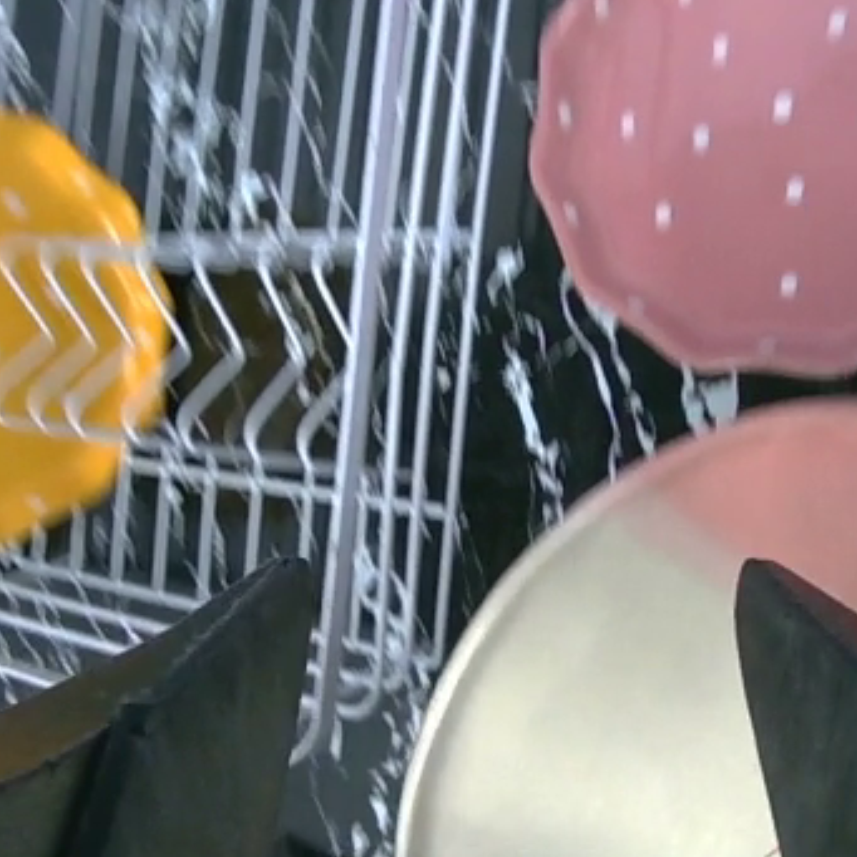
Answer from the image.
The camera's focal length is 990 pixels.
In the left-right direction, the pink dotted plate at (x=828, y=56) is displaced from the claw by 10.6 cm right.
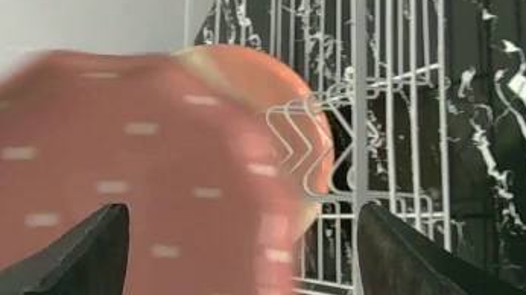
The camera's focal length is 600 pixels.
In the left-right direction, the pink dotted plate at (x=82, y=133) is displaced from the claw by 7.2 cm left.
